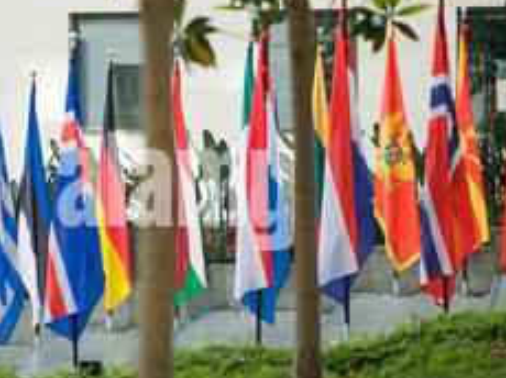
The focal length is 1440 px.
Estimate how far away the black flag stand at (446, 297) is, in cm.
1167.2
